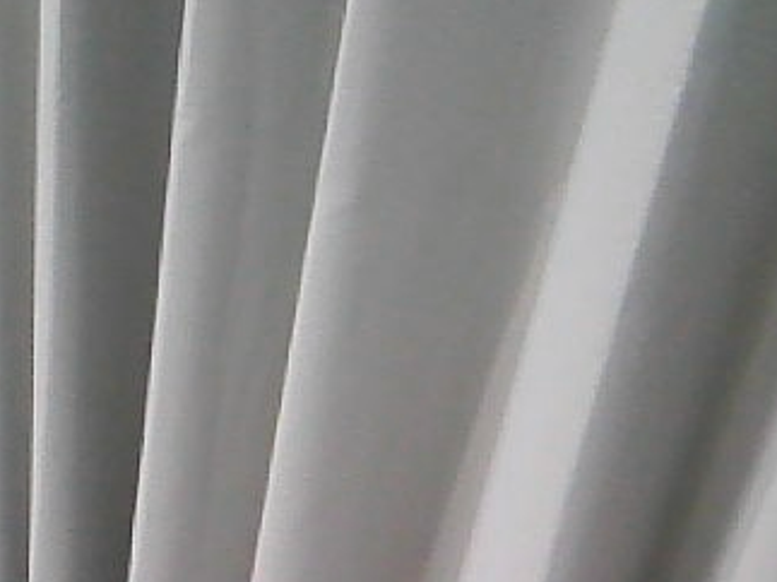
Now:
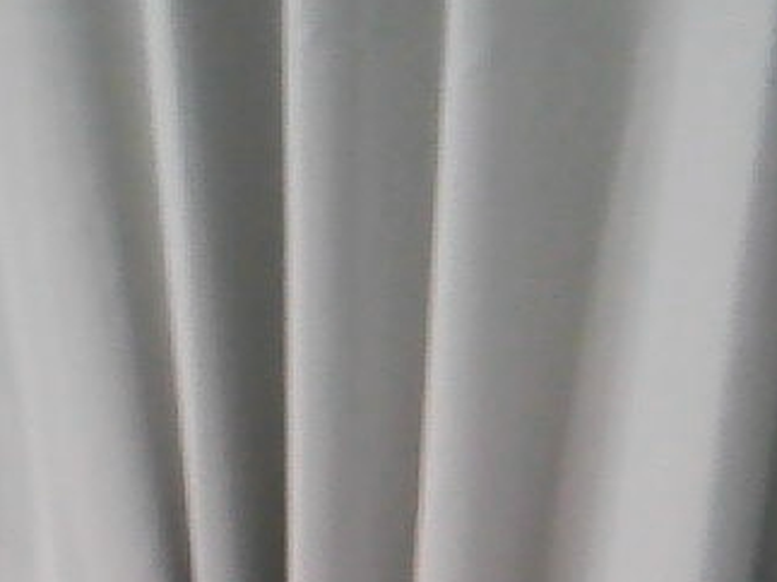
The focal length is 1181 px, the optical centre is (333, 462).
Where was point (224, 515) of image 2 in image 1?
out of view
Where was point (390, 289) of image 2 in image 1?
[232, 417]
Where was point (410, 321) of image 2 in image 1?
[251, 452]
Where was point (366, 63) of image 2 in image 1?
[219, 179]
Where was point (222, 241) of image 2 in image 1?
[71, 329]
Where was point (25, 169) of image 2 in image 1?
out of view
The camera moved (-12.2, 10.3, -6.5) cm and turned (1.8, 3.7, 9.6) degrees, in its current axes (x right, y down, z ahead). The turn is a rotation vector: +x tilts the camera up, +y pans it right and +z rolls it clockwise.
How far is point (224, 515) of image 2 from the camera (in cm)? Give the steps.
Same point in image 1: out of view, so can't triangulate
Estimated depth ≈ 74.3 cm
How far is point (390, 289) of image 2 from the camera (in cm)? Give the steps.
Same point in image 1: (232, 417)
Lens distortion: small
Corrected for the turn = (232, 417) rotated by (-1.8, -3.7, -9.6) degrees = (152, 478)
Shift in x = 152 - 390 = -238 px
Pixels from centre = 152 - 333 = -181 px
Depth = (focal length * move right - pixels from centre * move ahead) / shift = (1181 * (-12.2) - (-181) * (-6.5)) / (-238) = (-14408.2 - 1176.5) / (-238) = -15584.7 / (-238) = 65.5 cm
